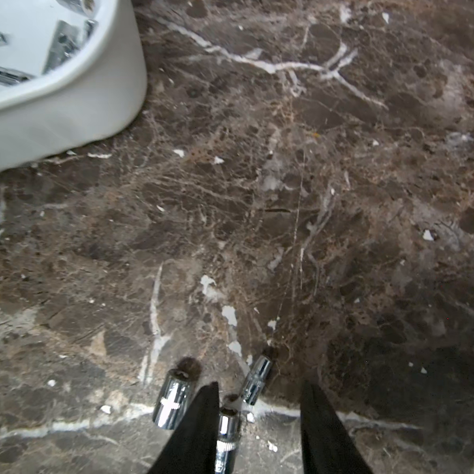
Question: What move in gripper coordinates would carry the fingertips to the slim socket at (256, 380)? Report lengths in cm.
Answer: 0.1 centimeters left / 5.0 centimeters down / 4.4 centimeters forward.

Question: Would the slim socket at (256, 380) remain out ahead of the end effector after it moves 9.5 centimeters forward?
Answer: No.

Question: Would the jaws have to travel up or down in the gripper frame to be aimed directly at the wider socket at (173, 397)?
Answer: Down.

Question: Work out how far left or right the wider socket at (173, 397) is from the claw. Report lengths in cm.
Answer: 4.7 centimeters left.

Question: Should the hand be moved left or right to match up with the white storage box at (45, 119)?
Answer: Left.

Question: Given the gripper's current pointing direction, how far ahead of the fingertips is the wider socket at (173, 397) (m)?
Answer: 0.035 meters.

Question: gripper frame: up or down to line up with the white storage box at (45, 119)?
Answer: Up.

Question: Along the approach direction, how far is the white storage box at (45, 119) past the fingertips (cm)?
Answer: 10.0 centimeters.

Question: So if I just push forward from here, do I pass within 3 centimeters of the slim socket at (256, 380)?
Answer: No.

